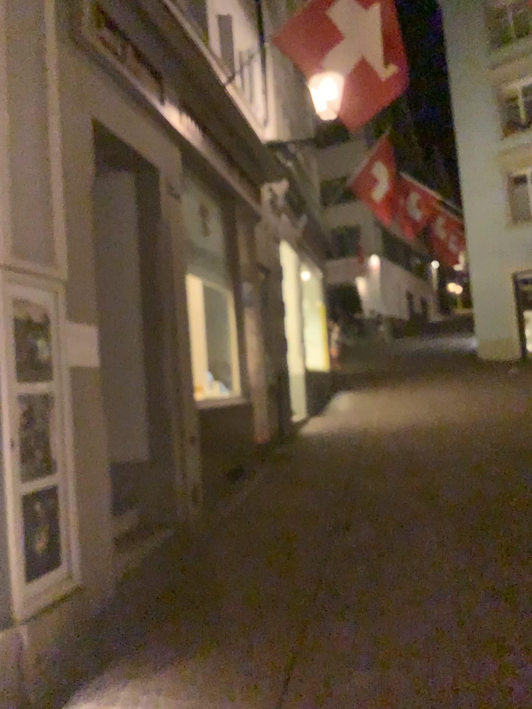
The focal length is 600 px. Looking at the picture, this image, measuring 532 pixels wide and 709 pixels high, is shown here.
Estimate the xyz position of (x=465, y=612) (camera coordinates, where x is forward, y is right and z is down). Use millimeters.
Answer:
(3242, 1081, 1429)

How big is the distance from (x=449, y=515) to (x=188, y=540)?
2.05 metres

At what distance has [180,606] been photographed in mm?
3559

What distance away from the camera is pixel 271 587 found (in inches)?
148

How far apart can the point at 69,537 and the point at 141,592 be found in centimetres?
85

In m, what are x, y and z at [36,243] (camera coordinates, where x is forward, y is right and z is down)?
(3.00, -1.14, -0.51)

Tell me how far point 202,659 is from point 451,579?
1.59 meters

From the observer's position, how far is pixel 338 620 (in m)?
3.28

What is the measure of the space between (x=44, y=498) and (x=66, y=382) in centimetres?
60

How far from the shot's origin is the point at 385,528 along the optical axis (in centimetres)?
463

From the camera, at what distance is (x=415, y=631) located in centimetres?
309

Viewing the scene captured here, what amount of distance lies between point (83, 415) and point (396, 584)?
212 centimetres

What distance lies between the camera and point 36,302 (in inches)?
118

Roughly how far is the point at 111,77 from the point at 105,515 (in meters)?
3.17

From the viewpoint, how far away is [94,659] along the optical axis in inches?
119

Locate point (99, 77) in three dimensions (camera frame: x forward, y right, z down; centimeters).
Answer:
(428, -117, -192)

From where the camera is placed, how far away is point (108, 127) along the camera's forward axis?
4.49 metres

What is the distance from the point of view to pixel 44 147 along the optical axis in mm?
3139
